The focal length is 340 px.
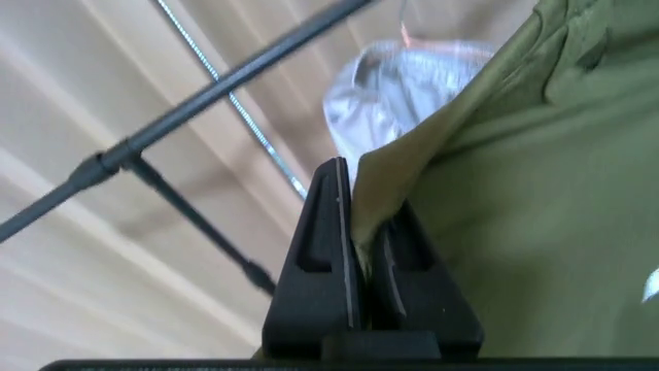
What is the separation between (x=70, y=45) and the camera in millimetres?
565

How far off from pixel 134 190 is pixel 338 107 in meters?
0.490

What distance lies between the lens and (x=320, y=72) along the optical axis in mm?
699

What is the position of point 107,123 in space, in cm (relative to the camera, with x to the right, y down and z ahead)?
(-41.5, -11.8, 63.1)

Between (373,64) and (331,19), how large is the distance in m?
0.112

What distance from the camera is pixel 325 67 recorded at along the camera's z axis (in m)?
0.696

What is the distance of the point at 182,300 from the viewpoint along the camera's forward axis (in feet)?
3.226

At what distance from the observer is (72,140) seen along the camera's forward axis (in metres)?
0.642

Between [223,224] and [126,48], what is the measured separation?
0.416 m

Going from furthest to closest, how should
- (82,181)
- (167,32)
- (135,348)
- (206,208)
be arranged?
1. (135,348)
2. (206,208)
3. (167,32)
4. (82,181)

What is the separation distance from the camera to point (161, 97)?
0.659 m

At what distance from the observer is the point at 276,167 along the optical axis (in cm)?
77.4

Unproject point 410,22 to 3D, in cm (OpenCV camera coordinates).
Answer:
(16.7, -32.9, 67.3)

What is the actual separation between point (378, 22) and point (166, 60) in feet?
1.339

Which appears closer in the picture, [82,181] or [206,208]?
[82,181]

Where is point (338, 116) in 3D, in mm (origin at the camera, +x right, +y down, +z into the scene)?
(20, -122, 596)

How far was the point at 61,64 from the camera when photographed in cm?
57.1

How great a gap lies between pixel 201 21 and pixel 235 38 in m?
0.067

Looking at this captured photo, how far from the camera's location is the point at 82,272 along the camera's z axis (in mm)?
828

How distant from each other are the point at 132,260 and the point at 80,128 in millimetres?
375

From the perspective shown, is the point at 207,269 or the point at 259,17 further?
the point at 207,269

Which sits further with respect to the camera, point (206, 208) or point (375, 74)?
point (206, 208)

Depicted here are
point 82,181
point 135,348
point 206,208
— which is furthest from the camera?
point 135,348
